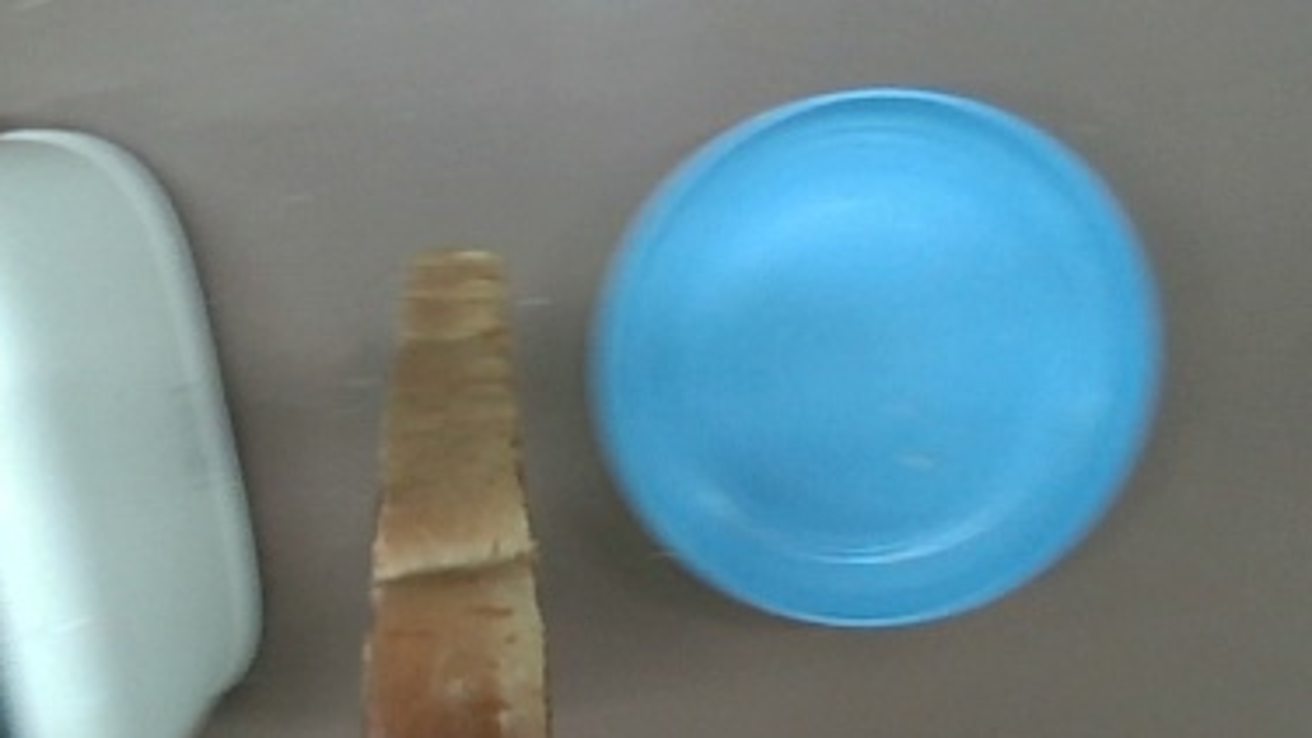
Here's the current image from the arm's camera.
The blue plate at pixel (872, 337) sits 50.3 cm from the camera.
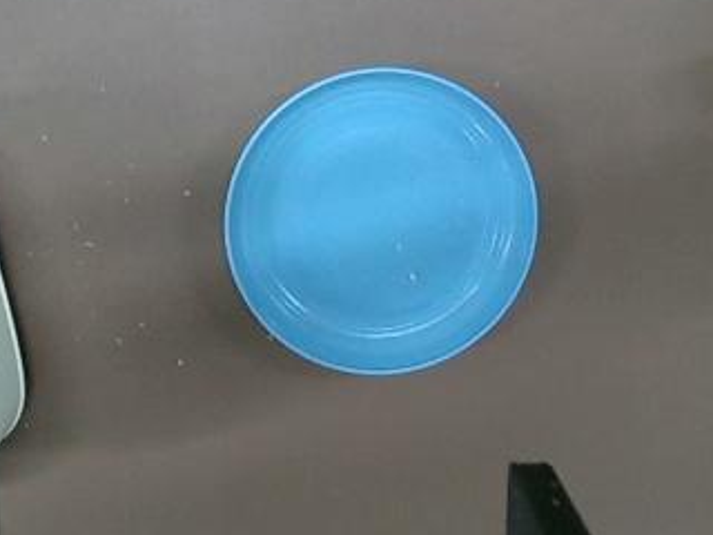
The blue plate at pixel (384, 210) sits 55.9 cm from the camera.
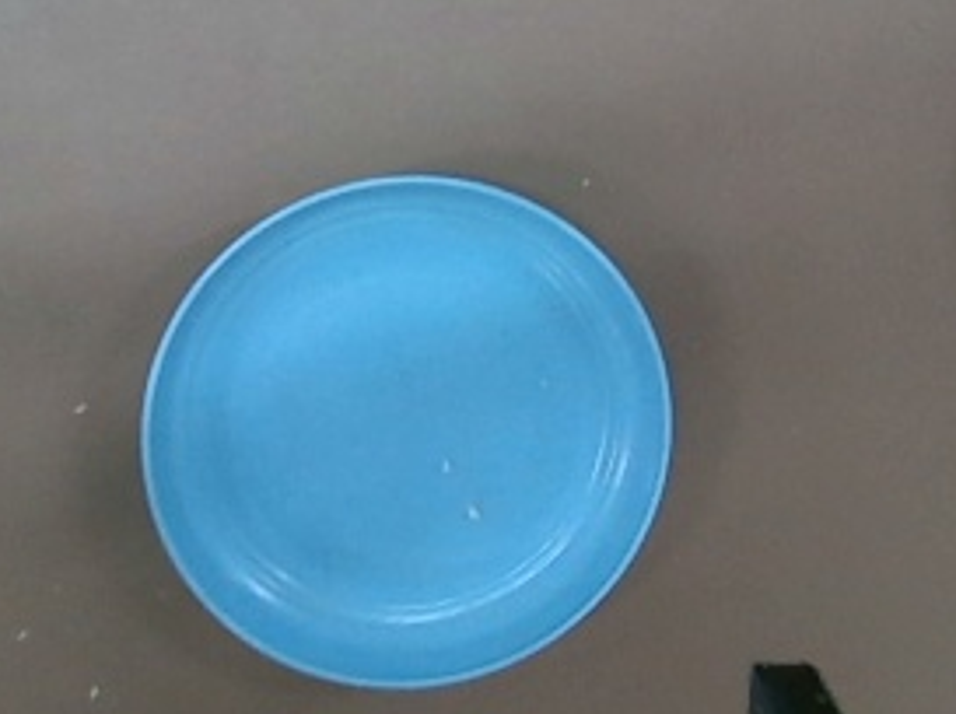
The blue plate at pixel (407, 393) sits 52.2 cm from the camera.
